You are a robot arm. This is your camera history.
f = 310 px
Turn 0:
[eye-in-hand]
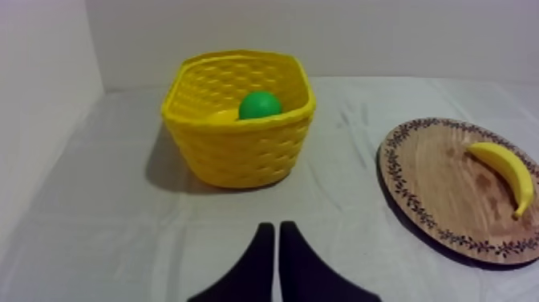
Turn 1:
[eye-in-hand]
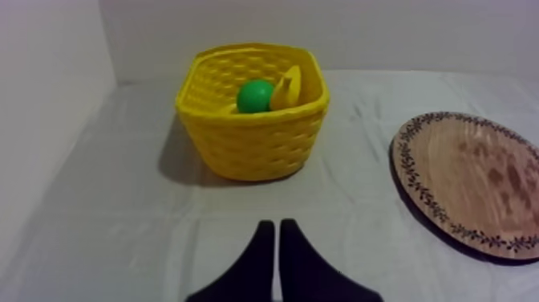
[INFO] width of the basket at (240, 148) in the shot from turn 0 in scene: 181 millimeters
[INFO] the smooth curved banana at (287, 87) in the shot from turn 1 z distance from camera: 445 millimeters
